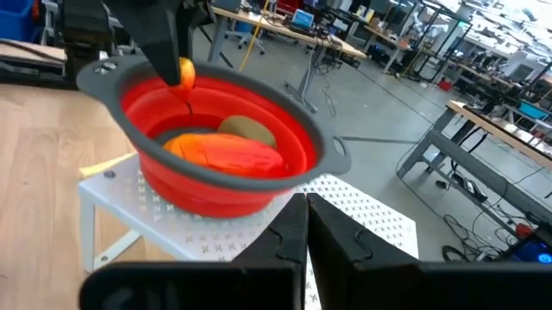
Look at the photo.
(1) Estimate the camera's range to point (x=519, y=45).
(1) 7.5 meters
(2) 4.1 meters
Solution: 2
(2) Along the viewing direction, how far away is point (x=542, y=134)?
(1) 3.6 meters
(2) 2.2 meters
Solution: 2
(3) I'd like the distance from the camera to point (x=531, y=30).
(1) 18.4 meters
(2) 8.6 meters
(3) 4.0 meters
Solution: 3
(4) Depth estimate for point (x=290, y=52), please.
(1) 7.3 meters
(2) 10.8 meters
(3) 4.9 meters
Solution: 3
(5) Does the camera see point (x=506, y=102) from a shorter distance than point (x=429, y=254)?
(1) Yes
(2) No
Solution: 2
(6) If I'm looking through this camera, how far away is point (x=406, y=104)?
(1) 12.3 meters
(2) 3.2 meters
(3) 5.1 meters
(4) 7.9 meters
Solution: 3
